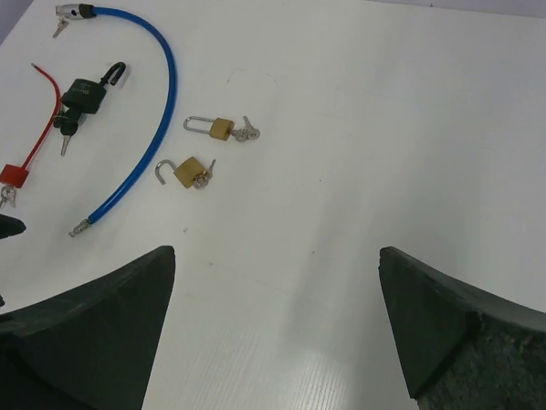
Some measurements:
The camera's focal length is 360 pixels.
**Question:** Do you have the black padlock in sight? (Y/N)
**Answer:** Y

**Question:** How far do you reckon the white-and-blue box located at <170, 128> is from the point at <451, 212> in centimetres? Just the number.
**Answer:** not in the image

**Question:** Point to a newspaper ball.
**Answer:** newspaper ball not visible

